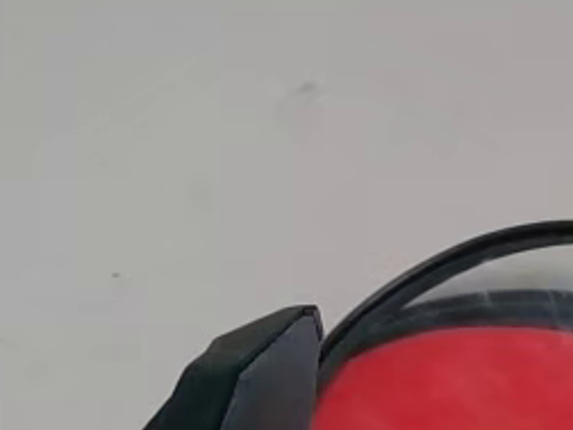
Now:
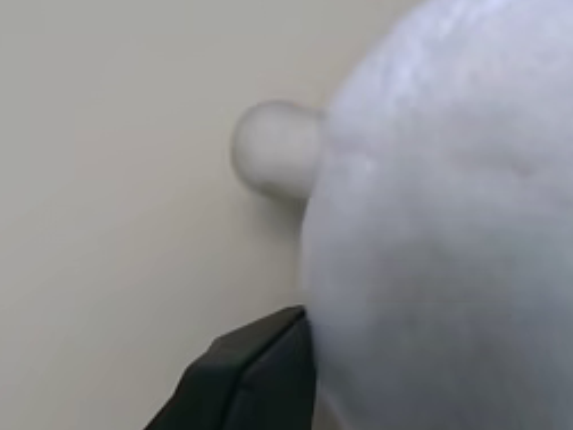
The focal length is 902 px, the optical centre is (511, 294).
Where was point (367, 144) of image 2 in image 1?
out of view
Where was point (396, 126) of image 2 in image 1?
out of view
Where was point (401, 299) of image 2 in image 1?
out of view
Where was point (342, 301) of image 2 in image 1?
out of view
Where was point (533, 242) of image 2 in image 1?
out of view
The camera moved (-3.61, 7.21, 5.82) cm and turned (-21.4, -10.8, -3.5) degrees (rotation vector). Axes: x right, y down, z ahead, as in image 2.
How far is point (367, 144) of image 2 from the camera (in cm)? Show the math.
Match in image 1: out of view, so can't triangulate
Depth by eye ≈ 10.9 cm
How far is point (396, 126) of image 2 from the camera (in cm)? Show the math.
Match in image 1: out of view, so can't triangulate
Depth by eye ≈ 10.7 cm
